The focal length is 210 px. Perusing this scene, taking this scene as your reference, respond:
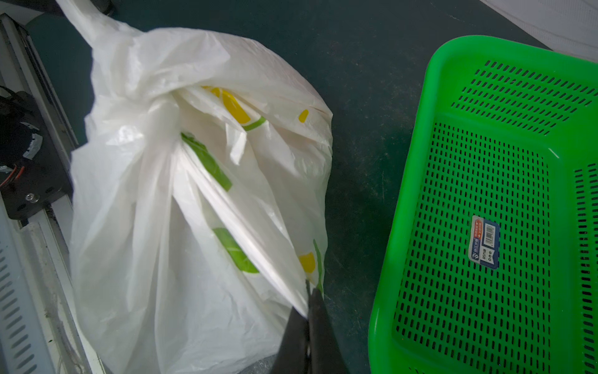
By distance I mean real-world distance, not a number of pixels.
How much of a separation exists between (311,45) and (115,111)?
372 mm

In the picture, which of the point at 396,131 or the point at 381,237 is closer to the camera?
the point at 381,237

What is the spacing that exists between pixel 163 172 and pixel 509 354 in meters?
0.36

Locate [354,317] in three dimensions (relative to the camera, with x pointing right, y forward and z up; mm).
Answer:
(58, 248, -148)

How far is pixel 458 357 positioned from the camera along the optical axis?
23.2 cm

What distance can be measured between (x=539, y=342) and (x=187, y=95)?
15.69 inches

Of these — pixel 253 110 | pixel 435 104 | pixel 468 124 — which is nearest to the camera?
pixel 253 110

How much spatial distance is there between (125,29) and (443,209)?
33.8 cm

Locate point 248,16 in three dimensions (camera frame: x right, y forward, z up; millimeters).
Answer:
(-110, 404, 299)

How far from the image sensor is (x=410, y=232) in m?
0.18

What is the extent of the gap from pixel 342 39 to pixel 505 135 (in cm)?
30.2

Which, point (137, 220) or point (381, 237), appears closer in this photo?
point (137, 220)

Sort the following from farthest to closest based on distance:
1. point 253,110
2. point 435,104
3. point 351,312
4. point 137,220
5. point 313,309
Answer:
point 351,312
point 435,104
point 253,110
point 137,220
point 313,309

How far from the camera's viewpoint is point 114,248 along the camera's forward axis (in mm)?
95

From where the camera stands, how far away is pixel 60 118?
32.7cm

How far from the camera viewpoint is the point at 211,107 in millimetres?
93

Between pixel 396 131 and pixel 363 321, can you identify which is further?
pixel 396 131

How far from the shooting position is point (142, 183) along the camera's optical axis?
8.8 cm

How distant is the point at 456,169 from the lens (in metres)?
0.30

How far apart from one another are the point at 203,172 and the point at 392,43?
43.1 cm

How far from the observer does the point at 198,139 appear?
9.2 cm

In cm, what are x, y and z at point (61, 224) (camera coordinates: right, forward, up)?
(-32.2, 27.6, -5.1)

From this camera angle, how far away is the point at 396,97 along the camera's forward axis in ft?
1.14
